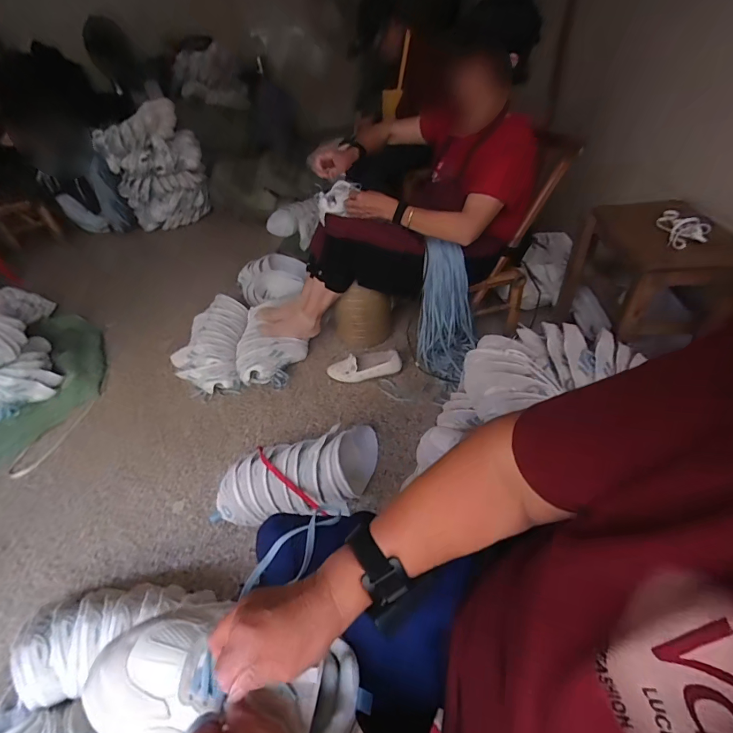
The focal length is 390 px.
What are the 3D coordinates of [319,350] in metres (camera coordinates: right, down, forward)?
(-0.166, -0.057, 1.374)

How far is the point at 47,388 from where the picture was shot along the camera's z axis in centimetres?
130.6

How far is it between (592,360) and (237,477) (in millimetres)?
832

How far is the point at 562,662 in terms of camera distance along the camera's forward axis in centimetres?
22.8

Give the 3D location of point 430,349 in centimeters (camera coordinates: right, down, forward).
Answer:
(20.6, -5.4, 126.4)

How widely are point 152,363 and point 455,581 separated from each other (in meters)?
1.37

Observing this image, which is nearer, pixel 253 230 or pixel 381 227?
pixel 381 227

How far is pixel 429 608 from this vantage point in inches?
15.26

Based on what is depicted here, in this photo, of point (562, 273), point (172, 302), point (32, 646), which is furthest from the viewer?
point (172, 302)

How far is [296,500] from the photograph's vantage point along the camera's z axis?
887 millimetres

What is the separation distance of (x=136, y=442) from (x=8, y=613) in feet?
1.48

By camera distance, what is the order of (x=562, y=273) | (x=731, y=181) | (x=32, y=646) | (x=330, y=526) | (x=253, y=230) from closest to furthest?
(x=330, y=526)
(x=32, y=646)
(x=731, y=181)
(x=562, y=273)
(x=253, y=230)

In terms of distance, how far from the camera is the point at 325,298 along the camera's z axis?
1.25 meters

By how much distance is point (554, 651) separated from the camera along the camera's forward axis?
0.24 m

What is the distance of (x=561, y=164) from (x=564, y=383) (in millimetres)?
568

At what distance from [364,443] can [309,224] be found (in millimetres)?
1315

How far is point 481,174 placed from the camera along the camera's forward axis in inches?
40.79

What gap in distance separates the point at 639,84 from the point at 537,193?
37.7 centimetres

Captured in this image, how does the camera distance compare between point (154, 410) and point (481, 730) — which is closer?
point (481, 730)

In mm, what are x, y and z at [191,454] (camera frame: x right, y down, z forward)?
(-498, 250, 1114)

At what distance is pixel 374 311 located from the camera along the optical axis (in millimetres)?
1254

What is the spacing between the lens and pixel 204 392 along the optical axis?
1.27 meters
